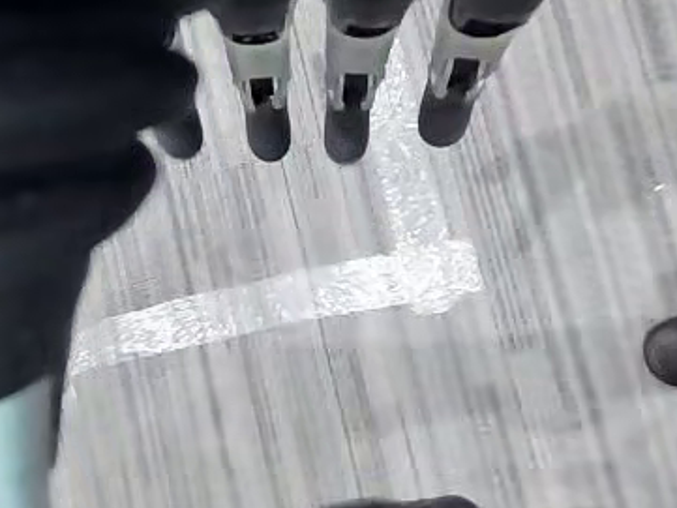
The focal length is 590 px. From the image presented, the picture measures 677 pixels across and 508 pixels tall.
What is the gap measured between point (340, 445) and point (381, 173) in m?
0.282

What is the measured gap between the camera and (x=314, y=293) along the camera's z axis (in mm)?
618

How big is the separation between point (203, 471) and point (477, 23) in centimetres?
62.9

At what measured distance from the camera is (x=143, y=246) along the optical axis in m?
0.651

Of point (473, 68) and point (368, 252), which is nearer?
point (473, 68)

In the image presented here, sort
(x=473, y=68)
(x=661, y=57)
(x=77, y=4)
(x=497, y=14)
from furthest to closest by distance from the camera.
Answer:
(x=661, y=57) → (x=473, y=68) → (x=497, y=14) → (x=77, y=4)

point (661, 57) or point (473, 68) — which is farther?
point (661, 57)

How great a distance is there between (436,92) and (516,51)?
17.93 inches

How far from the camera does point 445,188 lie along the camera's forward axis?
1.941ft

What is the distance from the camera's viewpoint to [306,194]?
0.612 m

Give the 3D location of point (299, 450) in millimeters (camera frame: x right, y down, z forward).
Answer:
(-43, 207, 633)

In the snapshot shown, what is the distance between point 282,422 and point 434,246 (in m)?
0.244

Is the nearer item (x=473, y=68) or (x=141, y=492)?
(x=473, y=68)

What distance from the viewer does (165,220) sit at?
0.643 meters

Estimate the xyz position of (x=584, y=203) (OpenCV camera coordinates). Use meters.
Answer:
(0.220, -0.047, 0.577)

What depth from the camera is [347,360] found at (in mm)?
617

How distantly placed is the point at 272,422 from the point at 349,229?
223 mm

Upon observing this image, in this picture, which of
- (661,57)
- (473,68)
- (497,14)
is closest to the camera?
(497,14)

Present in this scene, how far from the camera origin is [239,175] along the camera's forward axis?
2.045 ft

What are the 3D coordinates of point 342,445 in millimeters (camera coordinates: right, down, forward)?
(2, 196, 624)

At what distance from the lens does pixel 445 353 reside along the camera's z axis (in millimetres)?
601

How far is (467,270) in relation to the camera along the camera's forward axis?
0.593 m

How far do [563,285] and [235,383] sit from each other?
341 mm
